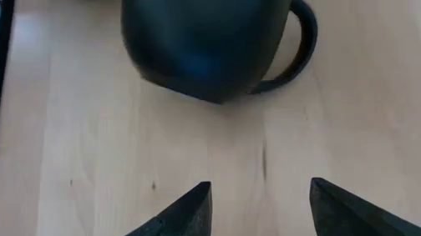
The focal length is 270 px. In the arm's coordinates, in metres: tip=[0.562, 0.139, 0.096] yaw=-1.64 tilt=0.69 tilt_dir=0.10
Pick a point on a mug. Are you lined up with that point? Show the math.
Mug: at (205, 42)
Where the gripper would land if it went straight down: (265, 216)
Gap right in the picture ≈ -0.027 m
Gap up in the picture ≈ 0.083 m
Picture right, in the arm's axes = (cos(yaw), sin(yaw)) = (cos(-1.64), sin(-1.64)) = (-0.069, -0.998)
Picture up, in the arm's axes = (-sin(yaw), cos(yaw)) = (0.998, -0.069)
Move = gap right × picture right + gap up × picture up = -0.027 × (-0.069, -0.998) + 0.083 × (0.998, -0.069) = (0.085, 0.021) m
Target = tip + move = (0.562, 0.139) + (0.085, 0.021) = (0.647, 0.160) m
Distance to move = √(0.085² + 0.021²) = 0.088 m
Lined up (within 0.02 m)? 0.088 ≥ 0.02, so no
